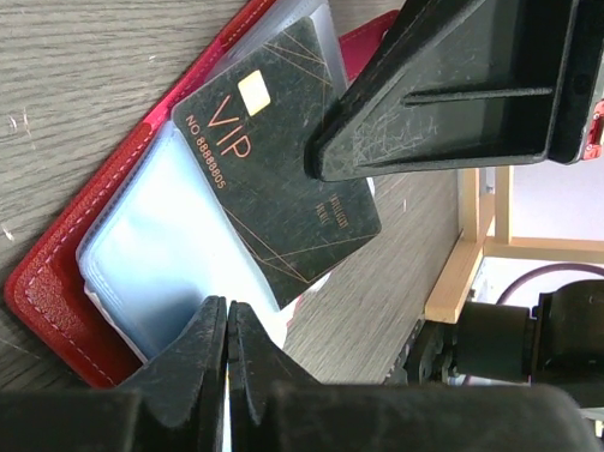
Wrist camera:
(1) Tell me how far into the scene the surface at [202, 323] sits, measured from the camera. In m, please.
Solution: 0.117 metres or so.
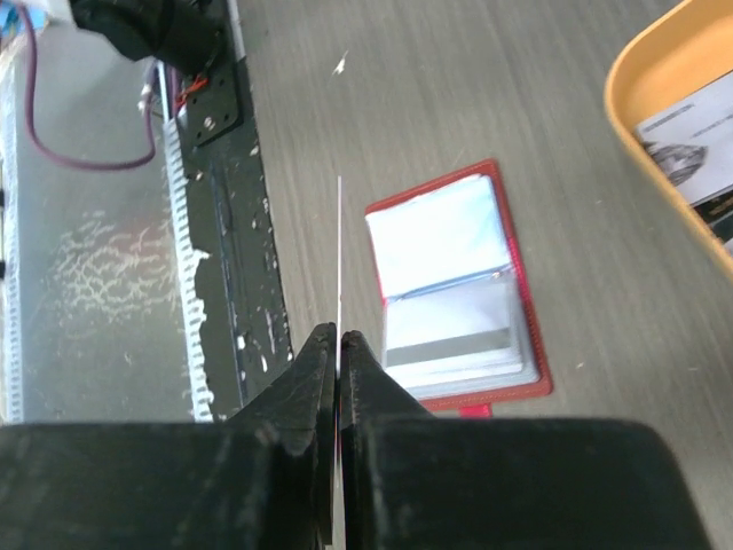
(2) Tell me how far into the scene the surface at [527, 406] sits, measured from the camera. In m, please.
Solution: 0.311 metres or so.
